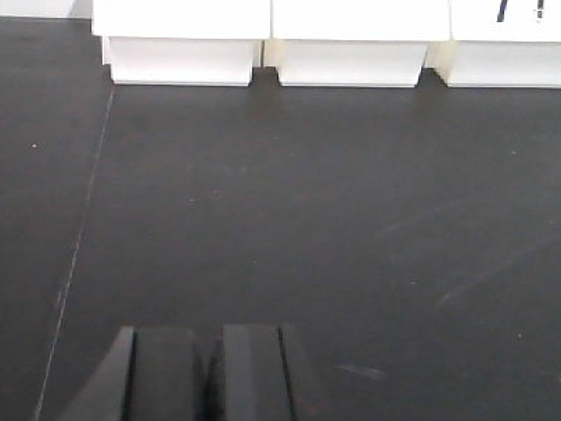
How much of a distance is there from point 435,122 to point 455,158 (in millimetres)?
66

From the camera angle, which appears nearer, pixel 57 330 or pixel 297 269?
pixel 57 330

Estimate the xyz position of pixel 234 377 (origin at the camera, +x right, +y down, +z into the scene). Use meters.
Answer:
(-0.006, 0.023, 0.096)

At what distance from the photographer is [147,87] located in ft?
2.04

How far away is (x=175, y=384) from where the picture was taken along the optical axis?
0.10 m

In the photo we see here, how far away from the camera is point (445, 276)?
1.353 ft

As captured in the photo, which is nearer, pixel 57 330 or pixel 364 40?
pixel 57 330

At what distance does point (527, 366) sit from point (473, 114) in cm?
31.4

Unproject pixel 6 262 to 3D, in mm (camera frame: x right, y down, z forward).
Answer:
(-159, 30, 384)

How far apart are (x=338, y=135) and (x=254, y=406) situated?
1.598 ft

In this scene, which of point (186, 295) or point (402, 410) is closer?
point (402, 410)

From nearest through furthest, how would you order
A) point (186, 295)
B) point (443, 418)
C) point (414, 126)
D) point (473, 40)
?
point (443, 418) → point (186, 295) → point (414, 126) → point (473, 40)

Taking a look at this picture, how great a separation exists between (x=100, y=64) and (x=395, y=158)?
313 mm

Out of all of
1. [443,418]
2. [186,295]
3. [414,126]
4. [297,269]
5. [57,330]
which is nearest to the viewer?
[443,418]

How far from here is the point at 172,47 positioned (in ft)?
2.00

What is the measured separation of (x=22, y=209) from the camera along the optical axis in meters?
0.43

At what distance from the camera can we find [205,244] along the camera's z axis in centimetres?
41.7

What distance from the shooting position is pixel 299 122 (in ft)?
1.90

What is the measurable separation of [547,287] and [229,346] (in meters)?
0.35

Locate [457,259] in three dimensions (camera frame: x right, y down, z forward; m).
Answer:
(0.106, 0.030, 0.428)

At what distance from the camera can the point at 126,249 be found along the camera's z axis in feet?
1.33

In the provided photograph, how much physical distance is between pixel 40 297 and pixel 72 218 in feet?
0.26

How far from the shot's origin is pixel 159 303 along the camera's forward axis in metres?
0.37
